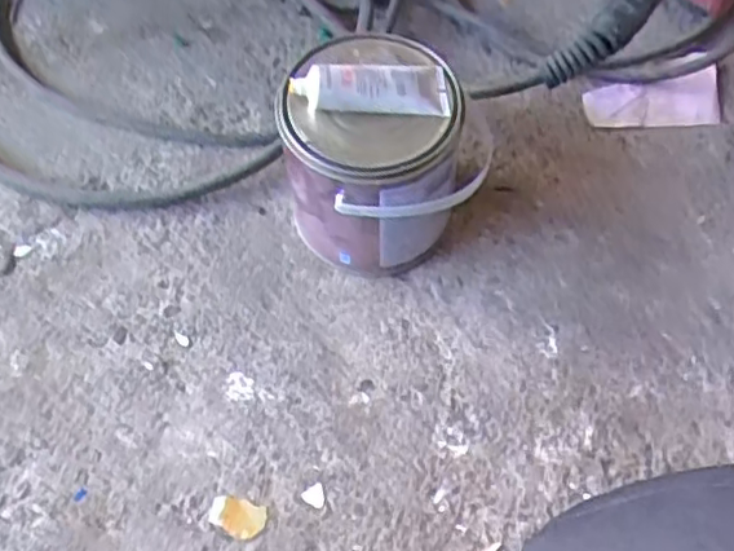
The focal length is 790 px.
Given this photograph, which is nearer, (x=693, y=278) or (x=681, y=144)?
(x=693, y=278)

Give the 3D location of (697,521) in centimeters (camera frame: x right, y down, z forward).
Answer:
(19.3, 14.4, 45.4)

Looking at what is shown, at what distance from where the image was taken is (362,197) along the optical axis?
2.127ft

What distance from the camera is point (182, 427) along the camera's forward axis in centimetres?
71.7

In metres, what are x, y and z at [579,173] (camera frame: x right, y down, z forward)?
(0.227, -0.108, 0.834)

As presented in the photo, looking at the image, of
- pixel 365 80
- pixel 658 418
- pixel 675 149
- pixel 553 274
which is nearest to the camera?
pixel 365 80

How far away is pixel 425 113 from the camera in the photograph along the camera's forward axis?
64.8cm

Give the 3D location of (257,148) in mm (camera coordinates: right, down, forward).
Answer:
(-116, -135, 848)

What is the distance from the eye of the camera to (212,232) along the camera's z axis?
798mm

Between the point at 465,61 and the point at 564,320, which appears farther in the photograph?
the point at 465,61

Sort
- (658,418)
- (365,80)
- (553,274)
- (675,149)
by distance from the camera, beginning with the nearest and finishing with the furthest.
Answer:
(365,80) < (658,418) < (553,274) < (675,149)

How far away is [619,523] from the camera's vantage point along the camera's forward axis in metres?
0.509

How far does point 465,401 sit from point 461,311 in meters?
0.091

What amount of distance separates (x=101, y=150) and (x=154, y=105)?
7.5cm

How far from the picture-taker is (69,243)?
0.799 metres

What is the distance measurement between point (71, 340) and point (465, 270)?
1.248ft

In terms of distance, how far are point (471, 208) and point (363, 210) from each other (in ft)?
0.583

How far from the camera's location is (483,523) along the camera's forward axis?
67.0cm

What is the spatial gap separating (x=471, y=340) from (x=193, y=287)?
27.2 cm

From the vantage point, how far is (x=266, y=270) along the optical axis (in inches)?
30.66

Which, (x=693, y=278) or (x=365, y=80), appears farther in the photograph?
(x=693, y=278)

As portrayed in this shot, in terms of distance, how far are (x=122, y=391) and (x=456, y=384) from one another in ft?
1.004

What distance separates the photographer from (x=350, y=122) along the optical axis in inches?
25.28
